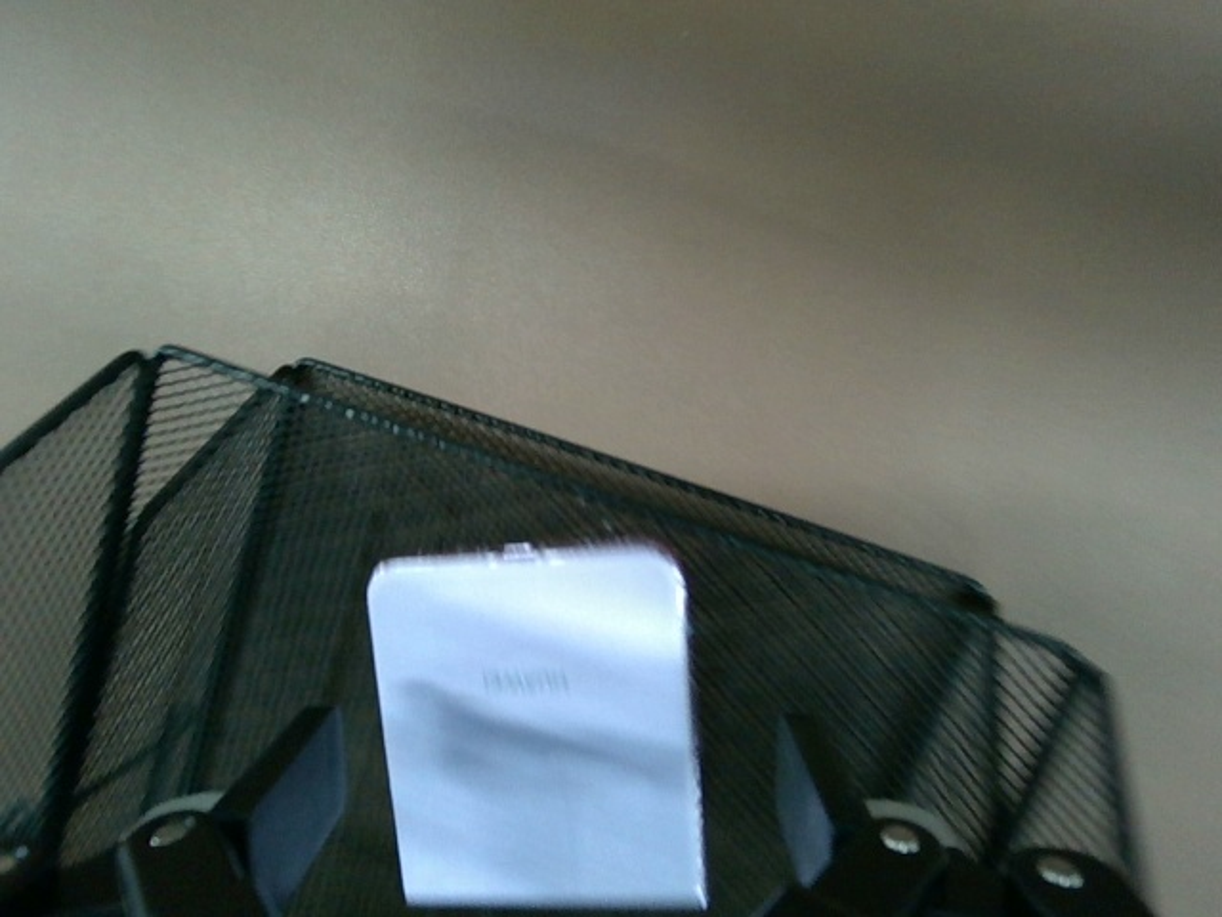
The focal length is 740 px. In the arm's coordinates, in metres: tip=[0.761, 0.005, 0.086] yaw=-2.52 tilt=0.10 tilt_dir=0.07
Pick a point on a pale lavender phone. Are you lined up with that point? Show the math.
Pale lavender phone: at (537, 747)
Where the gripper would land: (569, 722)
Offset right in the picture ≈ -0.008 m
Offset up in the picture ≈ -0.006 m
Picture right, in the arm's axes = (cos(yaw), sin(yaw)) = (cos(-2.52), sin(-2.52)) = (-0.813, -0.582)
Picture up, in the arm's axes = (-sin(yaw), cos(yaw)) = (0.582, -0.813)
Move = offset right × picture right + offset up × picture up = -0.008 × (-0.813, -0.582) + (-0.006) × (0.582, -0.813) = (0.003, 0.010) m
Target = tip + move = (0.761, 0.005) + (0.003, 0.010) = (0.764, 0.015) m
Distance to move = √(0.003² + 0.010²) = 0.010 m
Lined up (within 0.02 m)? 0.010 < 0.02, so yes
